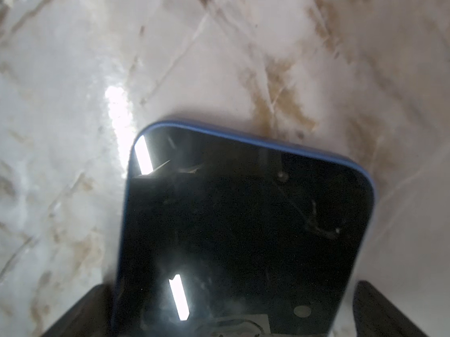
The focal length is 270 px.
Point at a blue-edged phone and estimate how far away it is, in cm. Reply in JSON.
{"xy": [248, 212], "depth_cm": 8.0}
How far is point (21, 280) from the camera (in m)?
0.096
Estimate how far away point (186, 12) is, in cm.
7.6
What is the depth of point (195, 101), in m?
0.081
